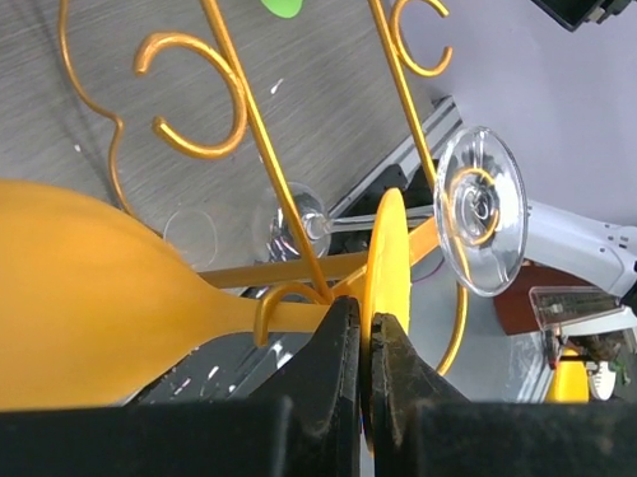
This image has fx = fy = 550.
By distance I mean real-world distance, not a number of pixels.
The distance separating the spot at (274, 89) and the spot at (496, 263) is roughly 44 centimetres.
Out of the spot at (274, 89) and the spot at (496, 263), closest to the camera is the spot at (496, 263).
A string stretched from the spot at (498, 369) to the spot at (222, 186) would measure 59 centimetres.
The nearer to the camera, of the spot at (126, 122) and the spot at (498, 369), is the spot at (126, 122).
